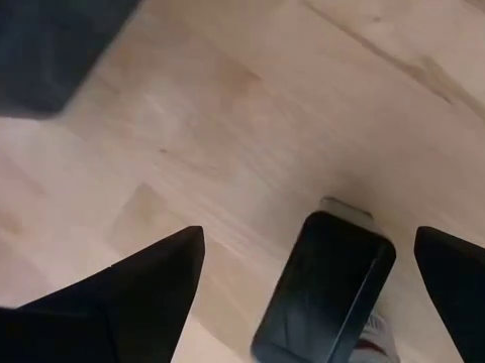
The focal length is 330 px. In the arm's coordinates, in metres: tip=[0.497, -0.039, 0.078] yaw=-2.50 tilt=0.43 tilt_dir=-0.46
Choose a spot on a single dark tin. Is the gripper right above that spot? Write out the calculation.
Single dark tin: pixel (326, 287)
Spot straight below the gripper: (313, 241)
Offset right in the image ≈ 0.004 m
Offset up in the image ≈ -0.014 m
Image right, in the arm's axes = (cos(yaw), sin(yaw)) = (cos(-2.50), sin(-2.50)) = (-0.801, -0.598)
Image up, in the arm's axes = (-sin(yaw), cos(yaw)) = (0.598, -0.801)
Move = offset right * image right + offset up * image up = 0.004 * (-0.801, -0.598) + (-0.014) * (0.598, -0.801) = (-0.012, 0.009) m
Target = tip + move = (0.497, -0.039) + (-0.012, 0.009) = (0.485, -0.030) m
Length of the move = sqrt((-0.012)^2 + 0.009^2) = 0.015 m
Lined up (within 0.02 m)? 0.015 < 0.02, so yes
